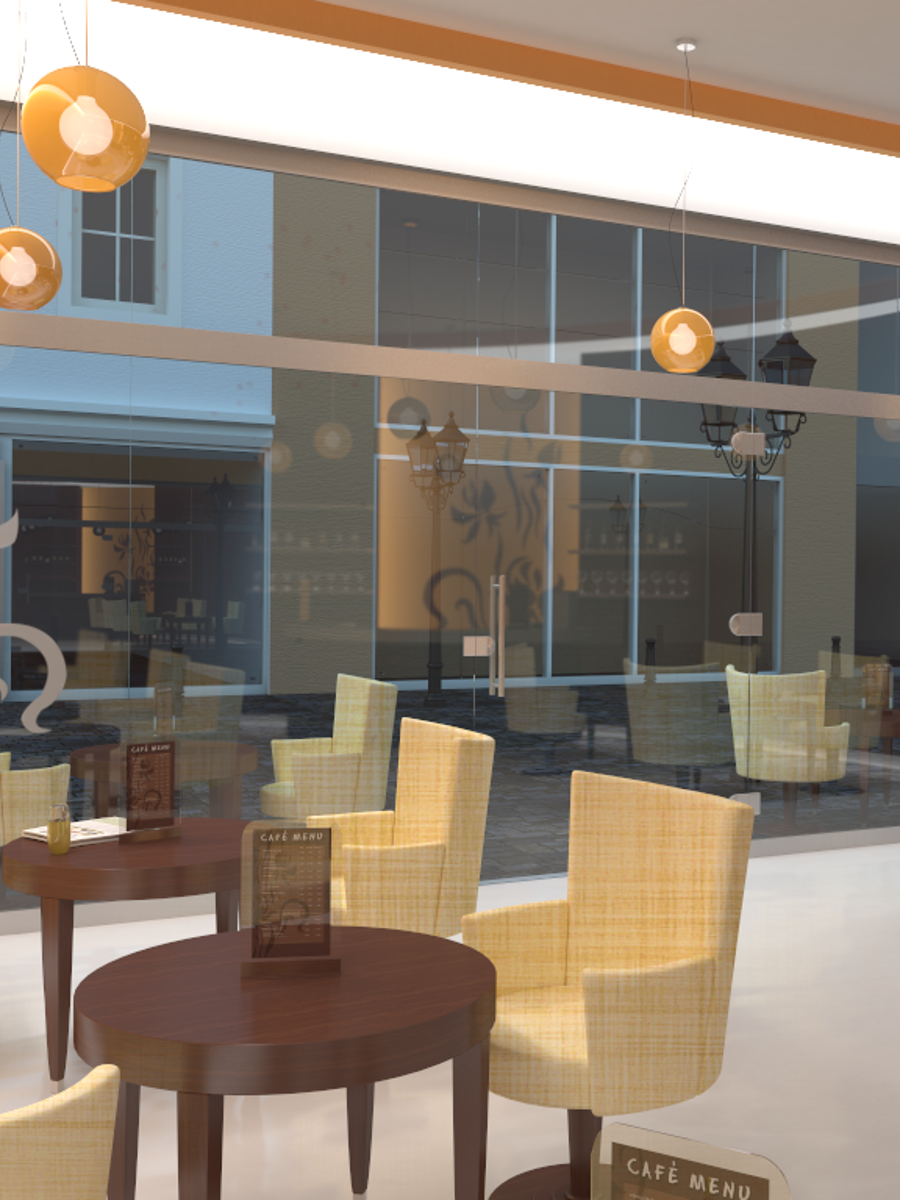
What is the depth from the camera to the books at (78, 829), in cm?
455.0
